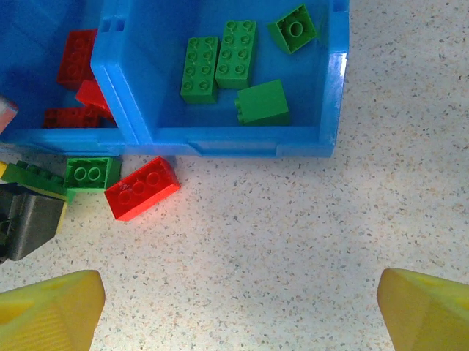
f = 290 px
What is the longest measurement of the red lego located at <152, 183> in mm? Format: JSON
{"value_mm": 66}
What is the longest measurement of the green brick located at <235, 66> in mm? Format: JSON
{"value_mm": 63}
Give your best guess for how wide the red lego located at <152, 183> is. Measure in mm. Format: JSON
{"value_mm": 35}
open gripper how much for the green brick located at <235, 66> in mm? Format: JSON
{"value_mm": 33}
Kindly provide the distance between the blue tray located at <137, 61> and the red lego located at <152, 183>. Measure in mm. Format: JSON
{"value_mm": 106}
When you look at this picture and think about how far things are from the camera, which would you say is nearer, the blue tray located at <137, 61> or the red lego located at <152, 183>? Format: JSON
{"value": "blue tray"}
How far does the green brick located at <235, 66> lie from the point of view of this shot in mm? Format: JSON
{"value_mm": 264}
